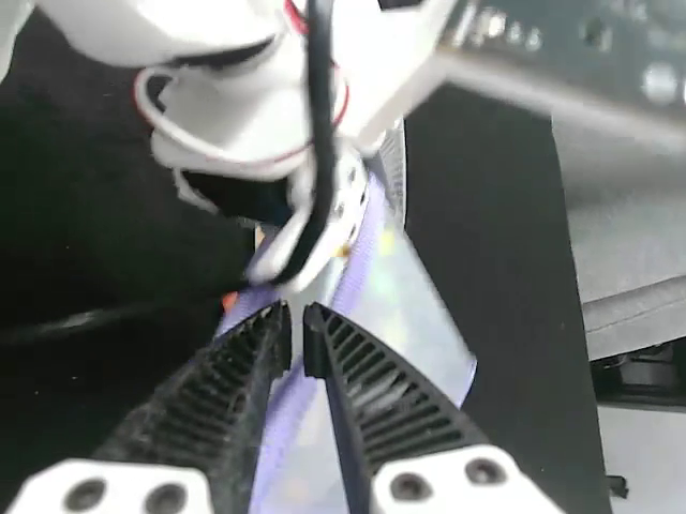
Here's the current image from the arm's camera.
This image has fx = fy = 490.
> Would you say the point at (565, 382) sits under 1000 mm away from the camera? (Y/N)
Y
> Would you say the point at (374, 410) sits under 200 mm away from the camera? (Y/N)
Y
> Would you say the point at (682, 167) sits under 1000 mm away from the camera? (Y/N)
Y
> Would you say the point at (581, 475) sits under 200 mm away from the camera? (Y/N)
N
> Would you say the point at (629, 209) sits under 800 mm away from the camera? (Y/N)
Y
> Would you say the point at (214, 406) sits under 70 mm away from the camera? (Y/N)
N
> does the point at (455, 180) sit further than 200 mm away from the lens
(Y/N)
Y
